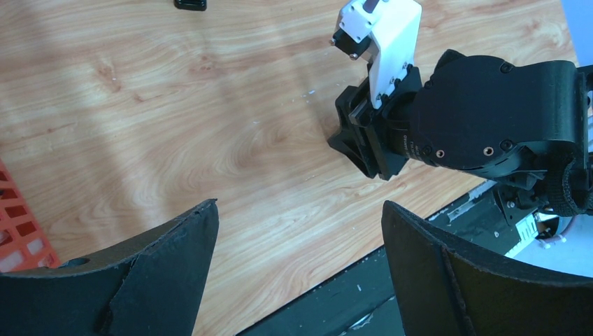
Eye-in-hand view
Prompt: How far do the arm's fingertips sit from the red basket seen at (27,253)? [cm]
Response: 19.6

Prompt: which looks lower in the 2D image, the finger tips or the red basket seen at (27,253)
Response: the red basket seen at (27,253)

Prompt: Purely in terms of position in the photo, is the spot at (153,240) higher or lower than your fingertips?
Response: lower

